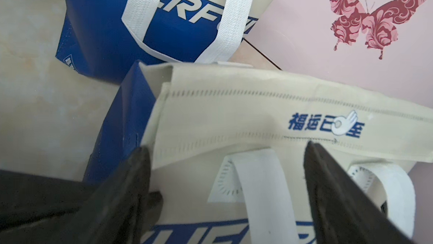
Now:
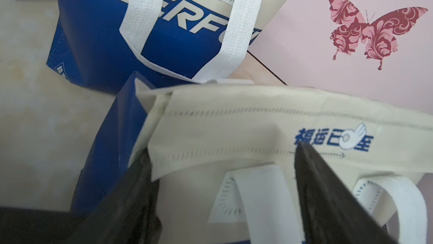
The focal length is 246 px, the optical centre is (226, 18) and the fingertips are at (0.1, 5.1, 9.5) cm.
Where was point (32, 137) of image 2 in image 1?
[44, 124]
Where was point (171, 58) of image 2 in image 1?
[171, 46]
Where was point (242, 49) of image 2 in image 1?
[237, 36]
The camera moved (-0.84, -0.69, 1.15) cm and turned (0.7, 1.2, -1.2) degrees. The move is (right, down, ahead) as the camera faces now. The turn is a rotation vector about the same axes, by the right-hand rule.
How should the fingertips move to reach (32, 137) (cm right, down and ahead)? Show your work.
Match in image 1: (44, 124)
Lens distortion: small, but non-square pixels can throw off triangulation
Estimated depth: about 24.8 cm
Right of the camera: about -19.6 cm
Down from the camera: about 11.1 cm
Offset = (right, down, depth) - fingertips = (-19.6, 11.1, 24.8) - (0.1, 5.1, 9.5) = (-19.7, 6.0, 15.3) cm
Is that point where the fingertips would close? no
